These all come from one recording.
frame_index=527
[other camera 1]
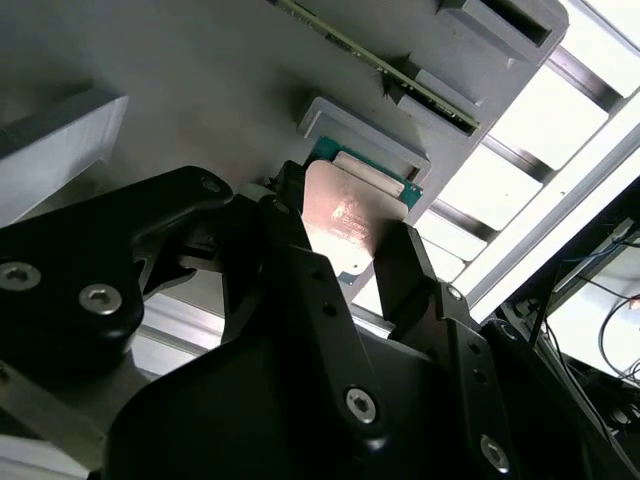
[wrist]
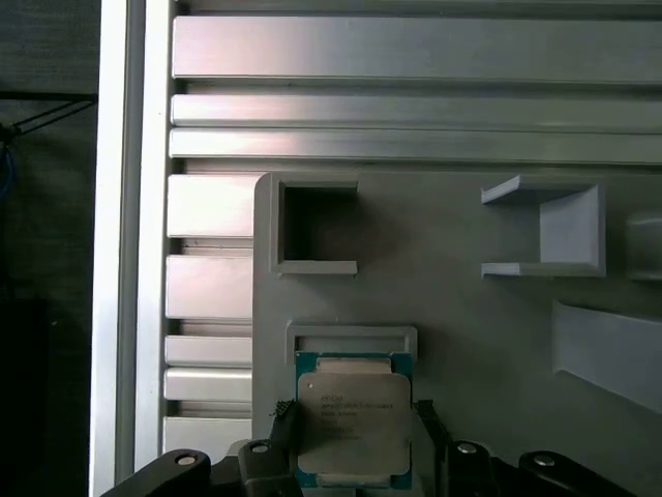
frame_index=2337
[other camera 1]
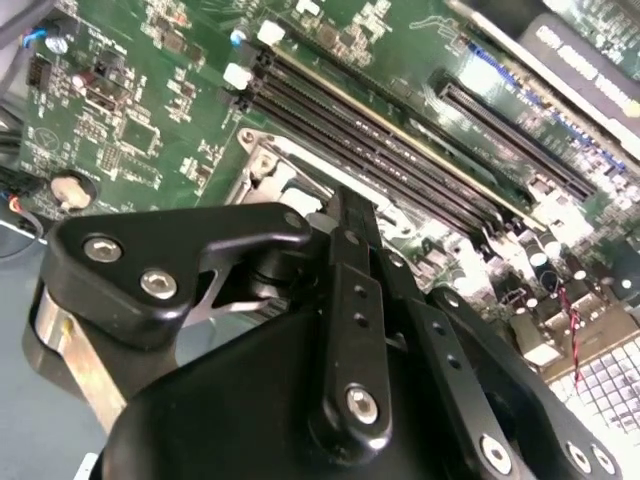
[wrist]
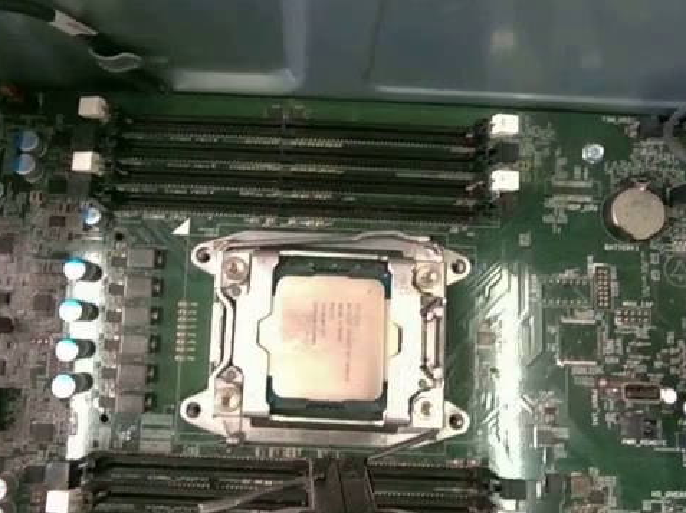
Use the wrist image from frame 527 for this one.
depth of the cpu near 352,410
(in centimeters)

15.2

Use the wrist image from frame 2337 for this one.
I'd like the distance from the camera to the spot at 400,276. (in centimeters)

20.6

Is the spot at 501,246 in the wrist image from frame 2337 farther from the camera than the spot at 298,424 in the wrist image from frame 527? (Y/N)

Y

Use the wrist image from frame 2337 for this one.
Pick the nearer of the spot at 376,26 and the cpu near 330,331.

spot at 376,26

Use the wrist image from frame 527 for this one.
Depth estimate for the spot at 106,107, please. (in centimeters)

20.4

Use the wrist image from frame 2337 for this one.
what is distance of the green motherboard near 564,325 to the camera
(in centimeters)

21.6

